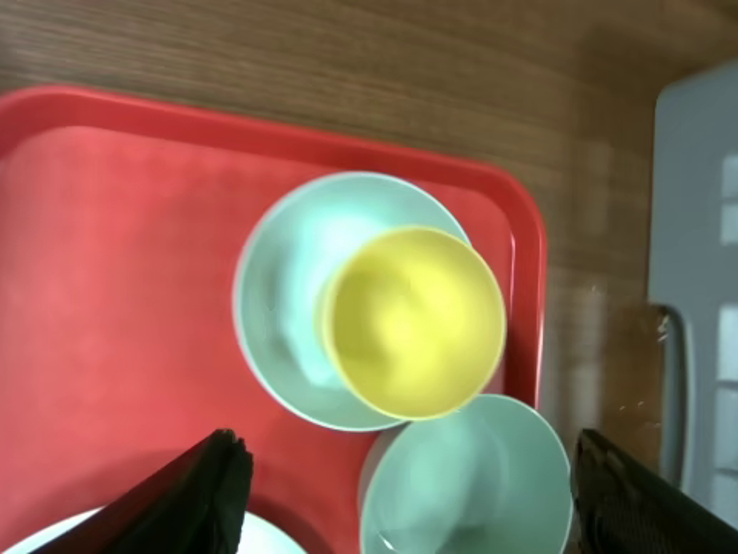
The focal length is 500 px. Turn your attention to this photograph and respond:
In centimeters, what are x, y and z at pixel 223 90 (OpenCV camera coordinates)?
(-7.6, -9.9, 27.2)

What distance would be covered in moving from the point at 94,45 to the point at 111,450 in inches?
7.73

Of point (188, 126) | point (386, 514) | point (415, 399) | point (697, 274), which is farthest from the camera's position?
point (697, 274)

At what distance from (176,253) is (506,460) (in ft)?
0.710

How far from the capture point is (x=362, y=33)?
11.65 inches

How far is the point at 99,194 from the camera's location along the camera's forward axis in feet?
0.819

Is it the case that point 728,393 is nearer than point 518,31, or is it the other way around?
point 728,393

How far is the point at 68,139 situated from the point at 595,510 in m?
0.266

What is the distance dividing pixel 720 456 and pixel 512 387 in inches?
5.25

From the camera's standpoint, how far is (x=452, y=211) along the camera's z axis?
0.989 feet

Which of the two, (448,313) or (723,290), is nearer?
(448,313)

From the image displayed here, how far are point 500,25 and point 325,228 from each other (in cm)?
19.3

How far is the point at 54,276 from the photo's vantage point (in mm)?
243

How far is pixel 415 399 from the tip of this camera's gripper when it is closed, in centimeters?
11.6

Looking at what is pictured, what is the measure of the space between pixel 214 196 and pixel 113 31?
9.4 cm

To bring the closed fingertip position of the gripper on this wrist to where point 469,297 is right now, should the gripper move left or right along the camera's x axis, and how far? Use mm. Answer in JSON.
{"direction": "right", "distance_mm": 37}

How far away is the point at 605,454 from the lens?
0.251 ft

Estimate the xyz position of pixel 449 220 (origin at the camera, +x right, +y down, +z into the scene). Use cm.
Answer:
(4.1, -2.8, 24.8)

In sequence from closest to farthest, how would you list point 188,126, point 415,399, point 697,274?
point 415,399, point 188,126, point 697,274

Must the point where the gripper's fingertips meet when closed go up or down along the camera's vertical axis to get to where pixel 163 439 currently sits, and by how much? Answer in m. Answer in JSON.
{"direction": "down", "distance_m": 0.045}

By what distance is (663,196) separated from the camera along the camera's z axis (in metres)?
0.340

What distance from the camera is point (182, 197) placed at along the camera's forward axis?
260 mm

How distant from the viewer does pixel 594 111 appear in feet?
1.123

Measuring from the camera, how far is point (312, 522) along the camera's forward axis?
10.57 inches

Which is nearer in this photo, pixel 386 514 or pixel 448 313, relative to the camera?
pixel 448 313

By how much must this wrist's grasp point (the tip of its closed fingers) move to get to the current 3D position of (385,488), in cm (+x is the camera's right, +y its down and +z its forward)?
(0.2, 8.4, 18.2)

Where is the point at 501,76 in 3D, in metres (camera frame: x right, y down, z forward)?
(0.088, -0.132, 0.321)
